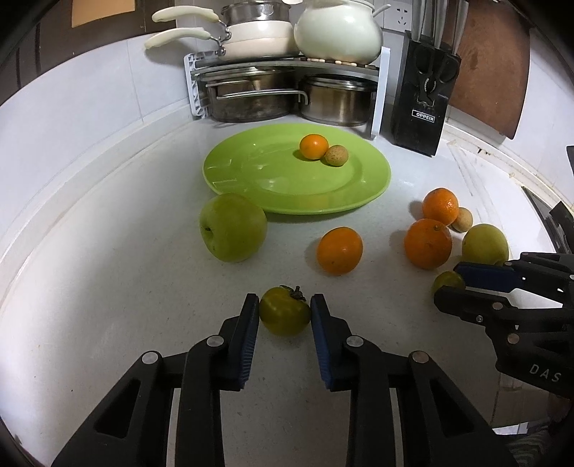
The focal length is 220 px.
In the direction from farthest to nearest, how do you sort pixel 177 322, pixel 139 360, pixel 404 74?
pixel 404 74
pixel 177 322
pixel 139 360

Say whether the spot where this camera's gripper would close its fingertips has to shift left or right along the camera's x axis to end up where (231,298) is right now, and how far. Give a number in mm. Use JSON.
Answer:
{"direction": "left", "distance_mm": 36}

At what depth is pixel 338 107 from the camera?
1.134ft

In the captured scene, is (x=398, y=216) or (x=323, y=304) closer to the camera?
(x=323, y=304)

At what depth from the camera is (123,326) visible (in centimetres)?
12.6

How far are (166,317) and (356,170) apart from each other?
0.798 ft

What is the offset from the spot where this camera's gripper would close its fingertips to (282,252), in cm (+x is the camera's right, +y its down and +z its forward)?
(-0.2, -2.8, 4.3)

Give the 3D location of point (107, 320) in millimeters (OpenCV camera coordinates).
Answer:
(-143, 61, 127)

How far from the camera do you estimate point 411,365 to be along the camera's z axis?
0.061 m

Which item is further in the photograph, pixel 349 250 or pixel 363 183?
pixel 363 183

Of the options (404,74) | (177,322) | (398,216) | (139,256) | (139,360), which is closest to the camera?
(139,360)

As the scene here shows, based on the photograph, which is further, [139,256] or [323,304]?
[139,256]

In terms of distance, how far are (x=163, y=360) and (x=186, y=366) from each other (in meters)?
0.016

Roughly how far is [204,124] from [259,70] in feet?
0.558

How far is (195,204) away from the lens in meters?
0.216

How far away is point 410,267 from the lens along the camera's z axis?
0.526 ft

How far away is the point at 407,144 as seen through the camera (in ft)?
1.031

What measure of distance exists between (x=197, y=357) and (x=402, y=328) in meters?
0.128

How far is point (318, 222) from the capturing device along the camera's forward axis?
19.4 cm

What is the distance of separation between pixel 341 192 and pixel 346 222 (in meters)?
0.032

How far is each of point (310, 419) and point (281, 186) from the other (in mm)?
204

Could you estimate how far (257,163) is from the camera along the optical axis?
0.257 metres

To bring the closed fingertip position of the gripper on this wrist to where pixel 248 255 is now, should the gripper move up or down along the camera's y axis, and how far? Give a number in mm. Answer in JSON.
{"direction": "up", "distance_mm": 27}

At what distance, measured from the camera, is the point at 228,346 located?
0.077m

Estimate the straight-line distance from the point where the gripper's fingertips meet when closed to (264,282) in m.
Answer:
0.029

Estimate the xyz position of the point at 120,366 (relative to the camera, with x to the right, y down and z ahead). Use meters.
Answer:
(-0.116, 0.086, 0.105)

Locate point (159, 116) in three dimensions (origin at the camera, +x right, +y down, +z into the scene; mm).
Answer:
(-263, -266, 353)
